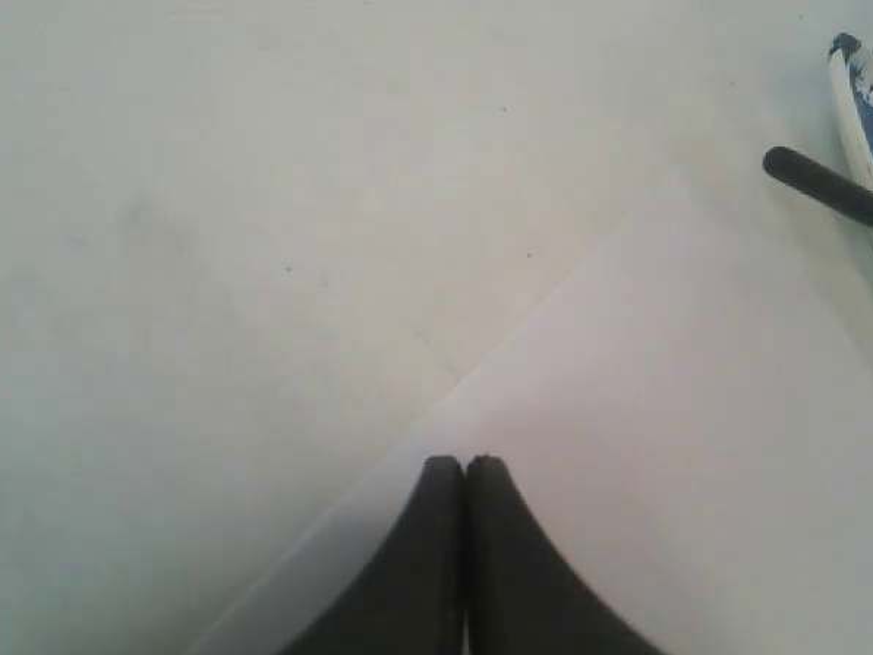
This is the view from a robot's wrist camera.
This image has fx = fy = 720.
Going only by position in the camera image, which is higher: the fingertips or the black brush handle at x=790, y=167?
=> The black brush handle at x=790, y=167 is higher in the camera image.
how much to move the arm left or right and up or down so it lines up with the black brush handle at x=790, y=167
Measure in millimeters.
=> Just 98 mm right and 38 mm up.
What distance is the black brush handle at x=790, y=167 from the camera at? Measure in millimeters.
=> 216 mm from the camera.
